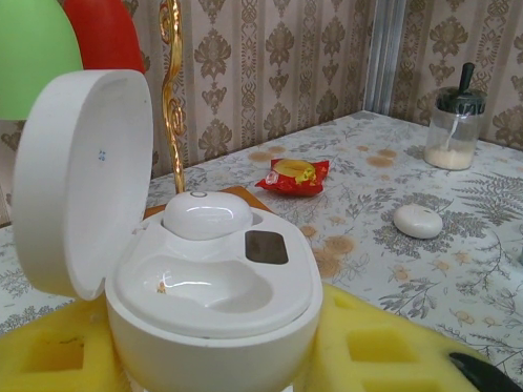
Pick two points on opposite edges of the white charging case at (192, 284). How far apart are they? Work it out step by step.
Actual size ≈ 5.8 cm
Edge pixels: (27, 121), (291, 381)
Size in pixels = √((291 − 27)² + (381 − 121)²) = 371 px
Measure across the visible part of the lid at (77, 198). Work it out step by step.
Actual size ≈ 3.7 cm
Edge pixels: (62, 294), (99, 70)
Size in pixels = √((99 − 62)² + (294 − 70)²) = 227 px
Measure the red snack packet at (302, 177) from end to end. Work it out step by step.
Actual size ≈ 8.2 cm
Edge pixels: (266, 175), (324, 179)
Size in pixels = √((324 − 266)² + (179 − 175)²) = 58 px
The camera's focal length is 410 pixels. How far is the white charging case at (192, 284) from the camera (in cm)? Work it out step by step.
Distance = focal length × actual size / size in pixels = 410 × 5.8 / 371 = 6.4 cm
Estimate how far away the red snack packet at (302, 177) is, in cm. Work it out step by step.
Distance = focal length × actual size / size in pixels = 410 × 8.2 / 58 = 58.0 cm
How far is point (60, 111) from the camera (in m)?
0.060
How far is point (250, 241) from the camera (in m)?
0.086
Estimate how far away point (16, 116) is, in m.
0.313
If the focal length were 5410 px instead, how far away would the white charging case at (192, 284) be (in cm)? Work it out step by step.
Distance = focal length × actual size / size in pixels = 5410 × 5.8 / 371 = 84.6 cm
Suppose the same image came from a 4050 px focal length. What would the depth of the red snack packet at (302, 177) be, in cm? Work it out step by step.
Distance = focal length × actual size / size in pixels = 4050 × 8.2 / 58 = 572.6 cm
